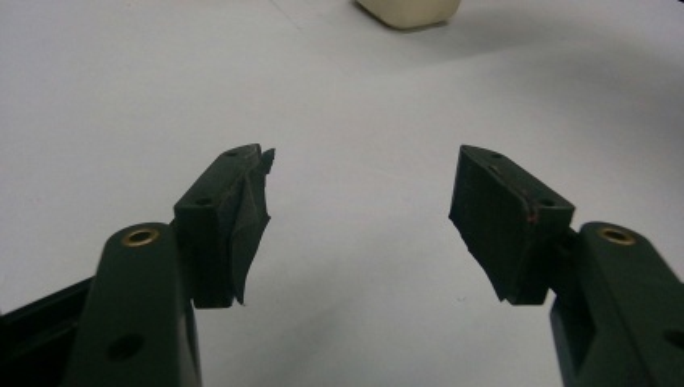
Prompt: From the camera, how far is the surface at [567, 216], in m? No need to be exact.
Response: ~0.07 m

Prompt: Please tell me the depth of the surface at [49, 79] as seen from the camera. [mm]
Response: ~200 mm

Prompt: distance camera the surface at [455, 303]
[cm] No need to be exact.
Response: ~14 cm

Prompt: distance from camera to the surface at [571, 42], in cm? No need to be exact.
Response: ~33 cm

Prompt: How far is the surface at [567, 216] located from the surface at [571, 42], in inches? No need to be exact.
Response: ~14 in

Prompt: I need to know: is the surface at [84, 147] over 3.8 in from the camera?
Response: yes

